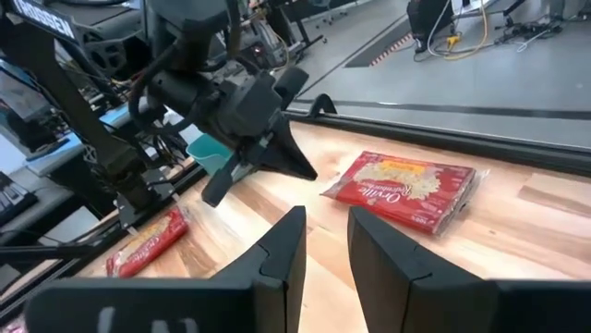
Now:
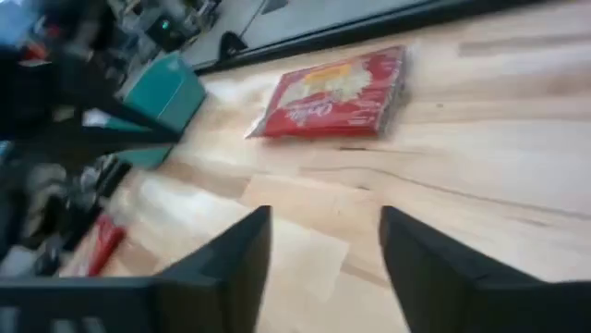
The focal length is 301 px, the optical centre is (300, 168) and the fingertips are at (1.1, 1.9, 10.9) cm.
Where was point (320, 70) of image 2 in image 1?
[397, 162]
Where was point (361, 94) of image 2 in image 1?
[427, 197]
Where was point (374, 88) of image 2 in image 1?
[440, 196]
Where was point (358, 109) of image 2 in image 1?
[422, 209]
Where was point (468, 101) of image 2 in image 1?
[519, 238]
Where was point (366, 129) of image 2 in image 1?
[424, 227]
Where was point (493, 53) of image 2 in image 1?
[550, 205]
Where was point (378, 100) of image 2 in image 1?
[440, 208]
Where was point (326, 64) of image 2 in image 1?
[403, 158]
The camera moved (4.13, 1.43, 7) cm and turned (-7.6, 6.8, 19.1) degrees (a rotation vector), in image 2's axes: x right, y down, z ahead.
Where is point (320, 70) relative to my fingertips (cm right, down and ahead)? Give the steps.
In image 1: (397, 162)
Lens distortion: small
Corrected for the turn = (397, 162) rotated by (7.6, -6.8, -19.1) degrees = (347, 98)
Shift in y = 98 - 70 = 28 px
Pixels from centre = 98 - 168 = -70 px
Depth = (focal length * move down - pixels from centre * move ahead) / shift = (301 * 1.43 - (-70) * 7) / 28 = (430.43 - (-490)) / 28 = 920.43 / 28 = 32.9 cm
Right of the camera = (x - centre x) * depth / focal length = (320 - 300) * 32.9 / 301 = 2.2 cm
Down from the camera = (y - centre y) * depth / focal length = (70 - 168) * 32.9 / 301 = -10.7 cm
From the fingertips = (right, down, depth) - fingertips = (2.2, -10.7, 32.9) - (1.1, 1.9, 10.9) = (1.1, -12.6, 22.0) cm
Between the fingers? no
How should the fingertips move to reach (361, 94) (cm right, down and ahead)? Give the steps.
In image 1: (427, 197)
Lens distortion: small
Corrected for the turn = (427, 197) rotated by (7.6, -6.8, -19.1) degrees = (384, 122)
Shift in y = 122 - 94 = 28 px
Pixels from centre = 122 - 168 = -46 px
Depth = (focal length * move down - pixels from centre * move ahead) / shift = (301 * 1.43 - (-46) * 7) / 28 = (430.43 - (-322)) / 28 = 752.43 / 28 = 26.9 cm
Right of the camera = (x - centre x) * depth / focal length = (361 - 300) * 26.9 / 301 = 5.5 cm
Down from the camera = (y - centre y) * depth / focal length = (94 - 168) * 26.9 / 301 = -6.6 cm
From the fingertips = (right, down, depth) - fingertips = (5.5, -6.6, 26.9) - (1.1, 1.9, 10.9) = (4.4, -8.5, 16.0) cm
Between the fingers? no
